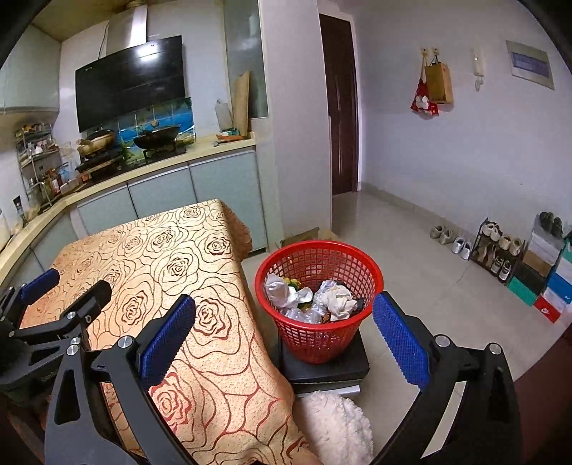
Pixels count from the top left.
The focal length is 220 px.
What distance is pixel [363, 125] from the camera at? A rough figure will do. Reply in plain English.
In this image, the depth of pixel [363, 125] is roughly 2.1 m.
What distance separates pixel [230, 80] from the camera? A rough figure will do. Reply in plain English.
The z-distance from the camera to pixel [230, 80] is 1.3 m.
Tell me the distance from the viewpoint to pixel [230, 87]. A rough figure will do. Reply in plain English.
Pixel [230, 87] sits 1.4 m from the camera.
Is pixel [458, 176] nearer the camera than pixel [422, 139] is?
yes
